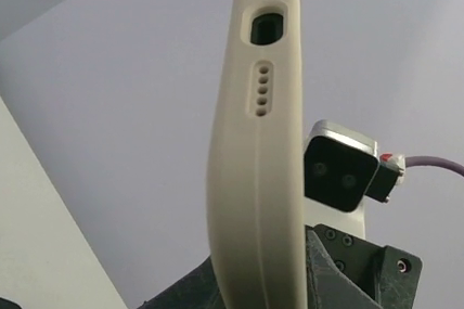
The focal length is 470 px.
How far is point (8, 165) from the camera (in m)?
0.664
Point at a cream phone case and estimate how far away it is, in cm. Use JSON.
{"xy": [257, 237], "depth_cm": 6.5}
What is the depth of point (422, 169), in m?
0.836
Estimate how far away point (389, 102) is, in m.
0.825
